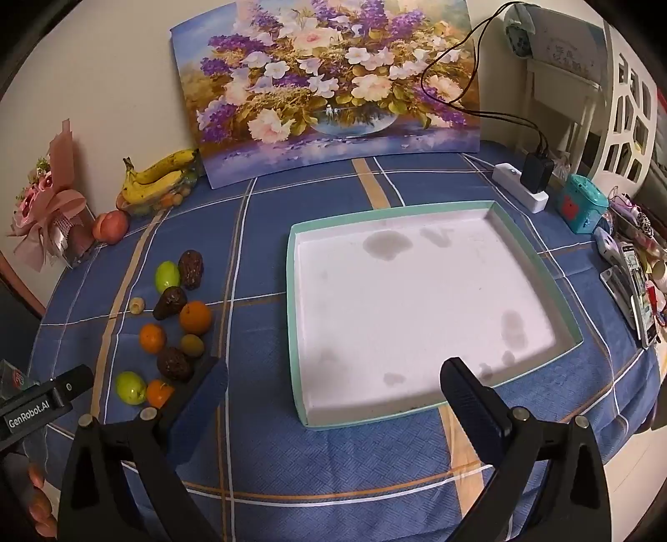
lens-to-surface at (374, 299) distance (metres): 0.266
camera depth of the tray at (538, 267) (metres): 0.239
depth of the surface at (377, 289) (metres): 0.273
